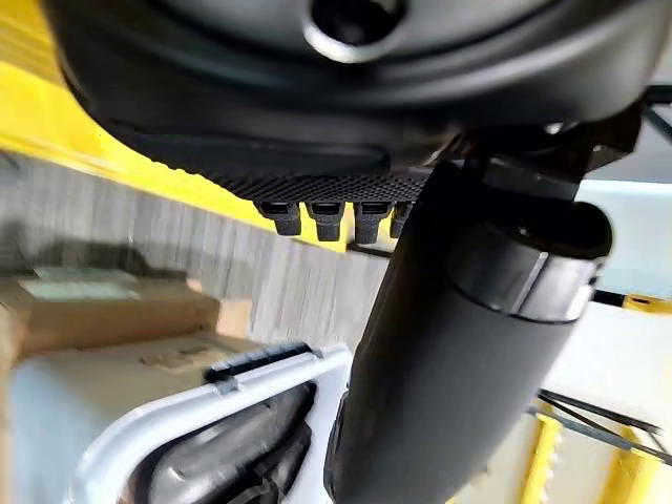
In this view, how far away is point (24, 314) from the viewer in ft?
1.355

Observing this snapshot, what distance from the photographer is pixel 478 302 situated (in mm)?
67

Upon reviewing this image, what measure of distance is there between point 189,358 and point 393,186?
473mm

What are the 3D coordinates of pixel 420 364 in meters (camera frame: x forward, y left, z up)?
(0.078, -0.017, -0.024)

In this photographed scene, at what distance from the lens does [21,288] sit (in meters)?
0.444

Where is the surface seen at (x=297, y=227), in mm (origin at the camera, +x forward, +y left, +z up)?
(149, 25, 18)

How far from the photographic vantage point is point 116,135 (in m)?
0.061

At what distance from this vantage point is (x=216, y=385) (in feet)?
1.141

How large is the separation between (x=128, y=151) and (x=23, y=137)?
3.90 inches

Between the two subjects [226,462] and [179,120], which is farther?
[226,462]

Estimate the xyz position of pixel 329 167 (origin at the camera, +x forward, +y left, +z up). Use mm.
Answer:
(65, 5, 20)

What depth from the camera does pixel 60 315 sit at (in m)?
0.421

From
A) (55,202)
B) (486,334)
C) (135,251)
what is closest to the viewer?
(486,334)

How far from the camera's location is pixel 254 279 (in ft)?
3.042

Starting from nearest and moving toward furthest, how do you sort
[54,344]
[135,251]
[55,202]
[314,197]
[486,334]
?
[486,334] → [314,197] → [54,344] → [55,202] → [135,251]

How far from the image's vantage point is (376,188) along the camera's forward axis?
0.092m

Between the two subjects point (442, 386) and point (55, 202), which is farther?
point (55, 202)

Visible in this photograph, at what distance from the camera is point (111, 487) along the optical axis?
0.263 meters

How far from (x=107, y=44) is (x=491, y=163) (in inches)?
2.56

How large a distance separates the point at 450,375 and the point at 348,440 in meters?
0.046

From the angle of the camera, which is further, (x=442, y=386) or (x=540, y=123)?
(x=442, y=386)

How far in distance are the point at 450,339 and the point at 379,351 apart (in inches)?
0.85

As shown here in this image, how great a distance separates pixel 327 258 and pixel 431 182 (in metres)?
1.151
